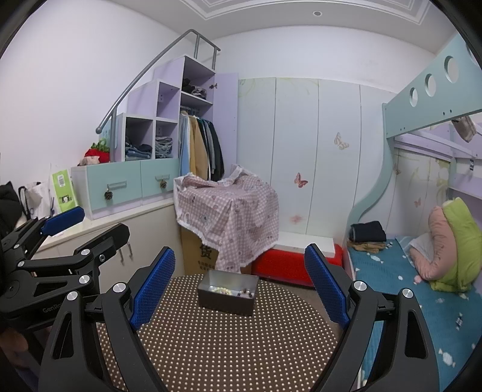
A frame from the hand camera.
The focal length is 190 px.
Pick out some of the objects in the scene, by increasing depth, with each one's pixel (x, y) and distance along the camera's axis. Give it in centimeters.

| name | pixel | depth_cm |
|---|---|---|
| gray storage box | [243, 305] | 39.6 |
| folded jeans | [129, 153] | 96.2 |
| folded black clothing | [143, 147] | 108.7 |
| pink checkered cloth | [236, 216] | 110.1 |
| folded black clothing | [373, 231] | 119.6 |
| cardboard box | [199, 258] | 130.0 |
| folded black clothing | [186, 87] | 137.4 |
| red storage bench | [283, 266] | 144.3 |

